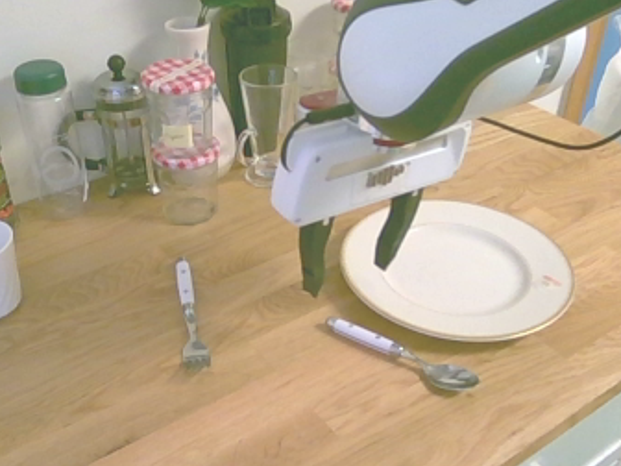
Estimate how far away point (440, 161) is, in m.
0.661
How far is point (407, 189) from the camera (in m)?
0.658
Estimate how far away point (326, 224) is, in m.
0.633
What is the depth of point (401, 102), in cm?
42.7
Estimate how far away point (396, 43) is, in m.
0.415
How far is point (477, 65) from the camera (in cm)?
39.3
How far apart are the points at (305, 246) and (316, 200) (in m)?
0.077
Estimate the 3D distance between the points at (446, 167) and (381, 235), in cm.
9.4
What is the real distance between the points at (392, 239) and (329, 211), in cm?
11.7
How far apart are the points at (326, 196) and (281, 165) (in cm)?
4.7
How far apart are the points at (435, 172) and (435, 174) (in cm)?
0.2
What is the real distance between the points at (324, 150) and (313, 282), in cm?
15.5
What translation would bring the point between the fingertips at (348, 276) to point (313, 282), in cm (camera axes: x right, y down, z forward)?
-3.7, 0.4, -3.4
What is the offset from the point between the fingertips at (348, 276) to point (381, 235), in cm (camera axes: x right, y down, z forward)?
3.4, -4.0, 0.4
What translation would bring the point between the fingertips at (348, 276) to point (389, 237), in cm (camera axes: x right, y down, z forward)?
3.9, -3.8, -0.5
